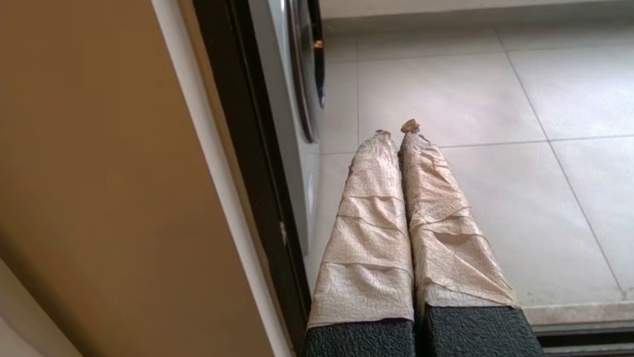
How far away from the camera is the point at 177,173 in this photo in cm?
57.5

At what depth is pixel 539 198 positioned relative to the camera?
1403 mm

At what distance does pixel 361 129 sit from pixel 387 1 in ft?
3.00

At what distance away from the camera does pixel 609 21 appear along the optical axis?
2.17 m

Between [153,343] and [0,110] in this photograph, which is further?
[153,343]

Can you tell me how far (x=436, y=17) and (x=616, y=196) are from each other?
1.33 meters

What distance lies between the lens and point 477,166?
5.020ft

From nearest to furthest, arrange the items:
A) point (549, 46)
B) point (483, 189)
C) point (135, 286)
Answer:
point (135, 286) < point (483, 189) < point (549, 46)

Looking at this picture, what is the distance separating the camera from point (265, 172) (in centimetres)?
68.3

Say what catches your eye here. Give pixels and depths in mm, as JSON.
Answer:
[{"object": "beige wall", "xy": [53, 123], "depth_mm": 544}]

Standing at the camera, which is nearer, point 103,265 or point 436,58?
point 103,265

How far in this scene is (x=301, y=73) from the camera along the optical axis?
1.07m

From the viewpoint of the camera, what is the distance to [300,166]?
3.469 feet

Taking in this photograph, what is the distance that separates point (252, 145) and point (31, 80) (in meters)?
0.25

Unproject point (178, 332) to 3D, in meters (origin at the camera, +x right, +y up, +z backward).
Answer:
(-0.220, -0.245, -0.815)

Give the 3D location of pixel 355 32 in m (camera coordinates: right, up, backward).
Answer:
(0.191, 0.705, -2.403)

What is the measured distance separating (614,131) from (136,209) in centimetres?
158.4

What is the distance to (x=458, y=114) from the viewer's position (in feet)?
5.82
